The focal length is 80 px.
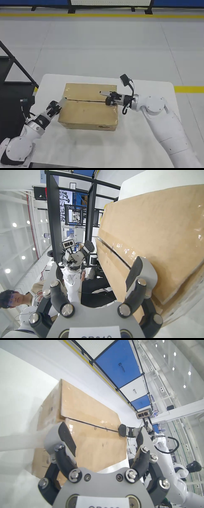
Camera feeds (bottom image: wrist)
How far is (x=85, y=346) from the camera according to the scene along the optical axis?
5.292 feet

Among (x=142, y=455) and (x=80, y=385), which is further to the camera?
(x=80, y=385)

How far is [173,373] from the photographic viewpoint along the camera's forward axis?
460.6 centimetres

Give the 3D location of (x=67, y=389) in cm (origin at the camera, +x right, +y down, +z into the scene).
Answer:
(-9.4, -9.2, 19.4)

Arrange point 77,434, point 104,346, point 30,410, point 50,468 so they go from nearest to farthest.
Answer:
point 50,468, point 77,434, point 30,410, point 104,346

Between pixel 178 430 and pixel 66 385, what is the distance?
732.4 cm

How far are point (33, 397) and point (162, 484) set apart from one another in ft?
1.304

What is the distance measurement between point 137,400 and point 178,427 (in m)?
4.163

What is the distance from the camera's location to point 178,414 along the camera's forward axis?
4.183m

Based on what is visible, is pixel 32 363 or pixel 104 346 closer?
pixel 32 363

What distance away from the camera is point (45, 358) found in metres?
0.984

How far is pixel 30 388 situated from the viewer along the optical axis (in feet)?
0.864

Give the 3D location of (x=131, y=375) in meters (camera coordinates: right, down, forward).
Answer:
(0.896, -1.578, 2.408)

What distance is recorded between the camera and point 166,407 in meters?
5.042

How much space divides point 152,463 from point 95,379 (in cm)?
226.0

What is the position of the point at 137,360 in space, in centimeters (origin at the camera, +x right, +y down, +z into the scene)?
(95.1, -177.9, 201.2)

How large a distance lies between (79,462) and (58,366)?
4.987 ft

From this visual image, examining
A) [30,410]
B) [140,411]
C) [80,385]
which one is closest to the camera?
[30,410]

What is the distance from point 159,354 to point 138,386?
14.254ft

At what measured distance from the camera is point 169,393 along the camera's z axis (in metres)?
4.876

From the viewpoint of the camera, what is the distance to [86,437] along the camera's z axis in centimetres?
19.5

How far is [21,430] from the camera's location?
215mm

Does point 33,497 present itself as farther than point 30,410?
No
